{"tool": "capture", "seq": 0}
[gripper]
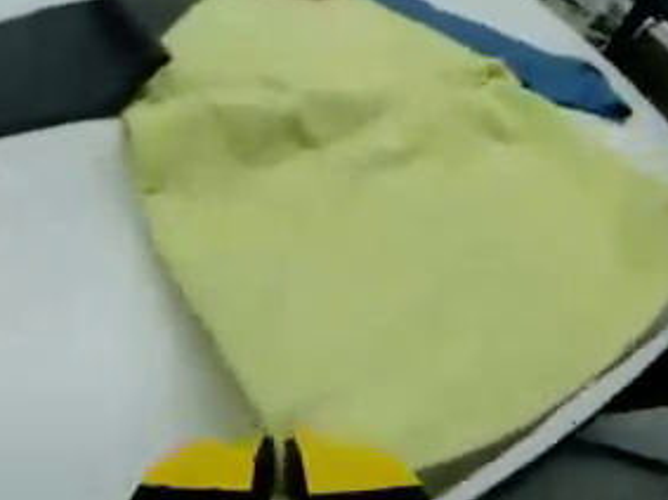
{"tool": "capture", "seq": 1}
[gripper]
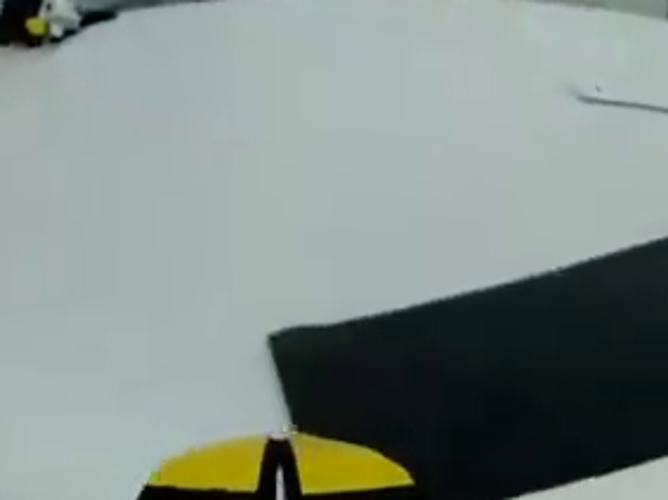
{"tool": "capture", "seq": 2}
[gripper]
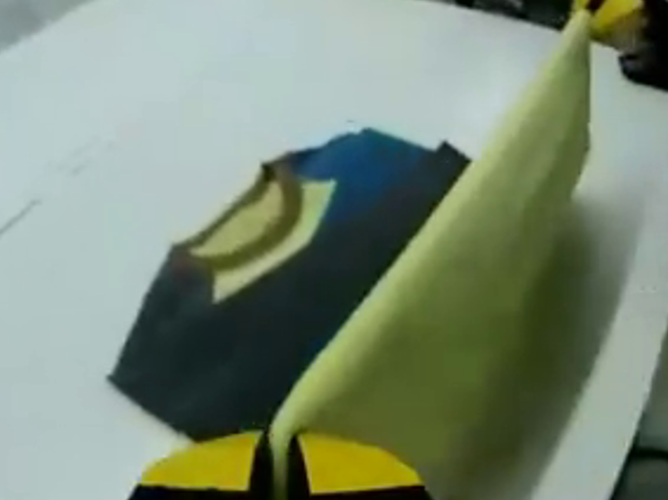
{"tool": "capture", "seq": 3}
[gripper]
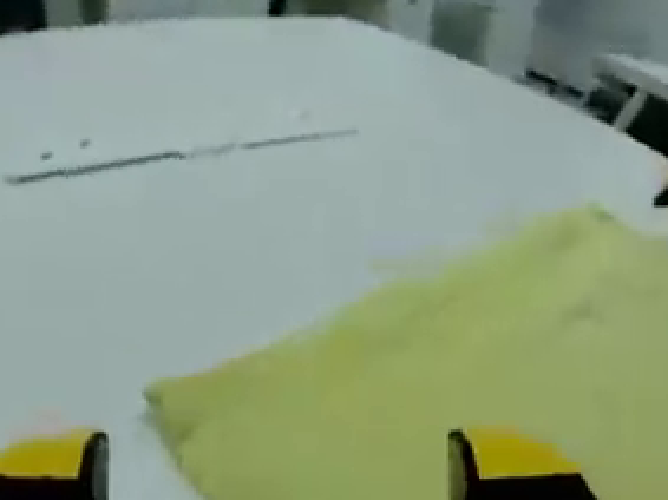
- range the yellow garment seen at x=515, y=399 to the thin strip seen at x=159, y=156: 0.287m.
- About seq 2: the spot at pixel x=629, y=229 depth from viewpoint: 0.374m.
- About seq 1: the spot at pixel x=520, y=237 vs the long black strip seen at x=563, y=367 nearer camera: The long black strip seen at x=563, y=367.
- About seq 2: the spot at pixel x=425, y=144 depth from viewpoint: 0.465m.
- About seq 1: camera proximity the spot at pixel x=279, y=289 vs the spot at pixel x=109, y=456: The spot at pixel x=109, y=456.
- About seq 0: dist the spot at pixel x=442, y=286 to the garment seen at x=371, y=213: 0.050m.
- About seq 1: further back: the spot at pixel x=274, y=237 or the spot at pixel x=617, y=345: The spot at pixel x=274, y=237.
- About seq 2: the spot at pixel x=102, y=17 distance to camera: 0.850m.
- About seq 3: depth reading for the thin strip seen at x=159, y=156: 0.349m.
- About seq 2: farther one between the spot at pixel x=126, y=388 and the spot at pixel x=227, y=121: The spot at pixel x=227, y=121.
